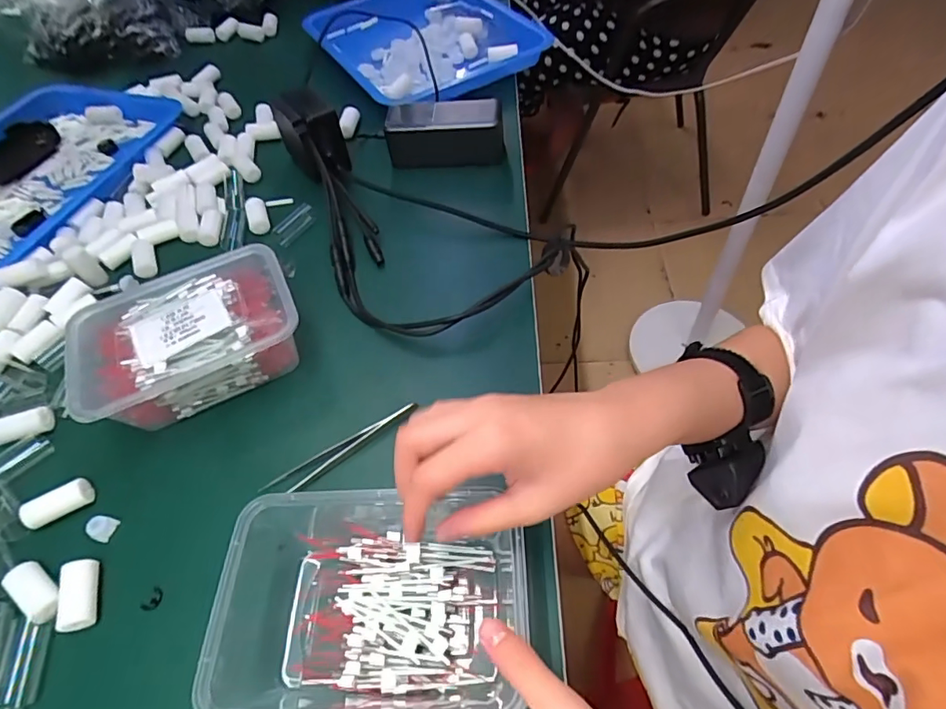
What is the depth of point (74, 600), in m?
0.34
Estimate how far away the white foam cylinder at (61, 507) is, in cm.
38.4
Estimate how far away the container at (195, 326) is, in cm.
43.2
